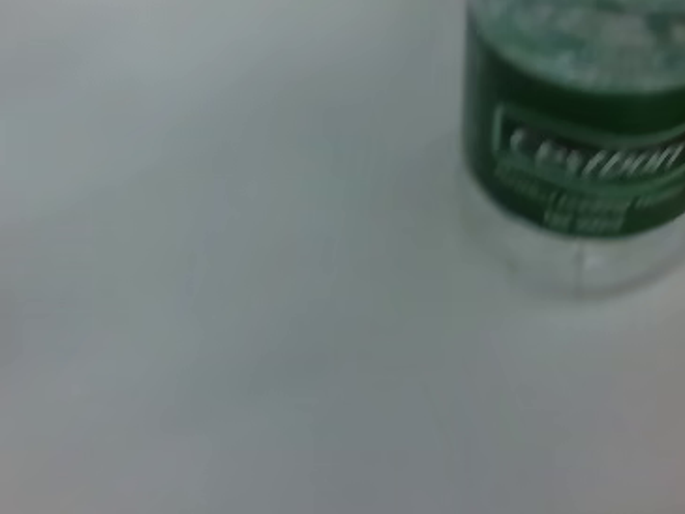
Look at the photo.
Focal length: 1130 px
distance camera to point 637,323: 277 mm
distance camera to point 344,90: 322 mm
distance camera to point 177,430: 269 mm
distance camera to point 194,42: 336 mm
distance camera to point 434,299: 284 mm
